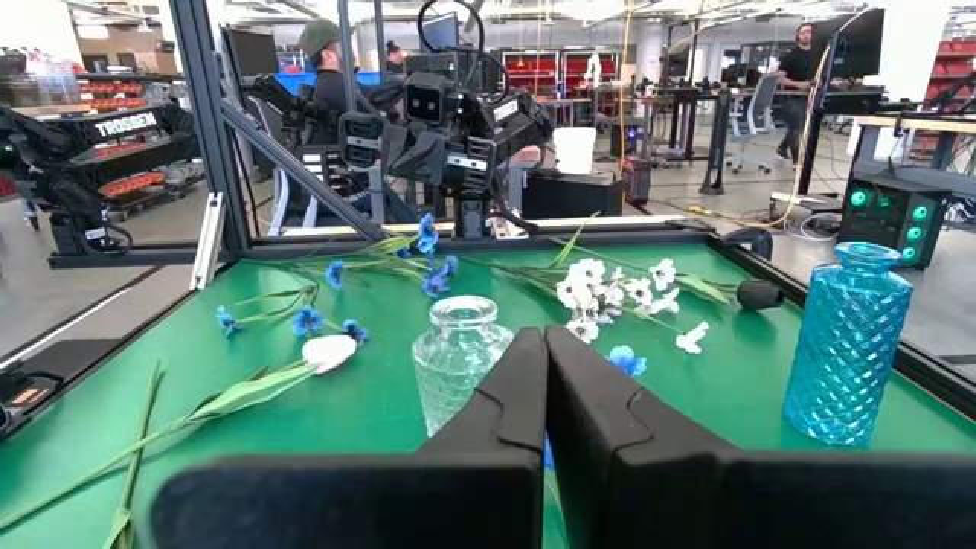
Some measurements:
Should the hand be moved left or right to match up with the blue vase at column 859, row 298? right
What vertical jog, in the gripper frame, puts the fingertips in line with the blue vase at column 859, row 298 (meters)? 0.066 down
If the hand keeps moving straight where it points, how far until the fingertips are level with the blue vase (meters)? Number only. 0.181
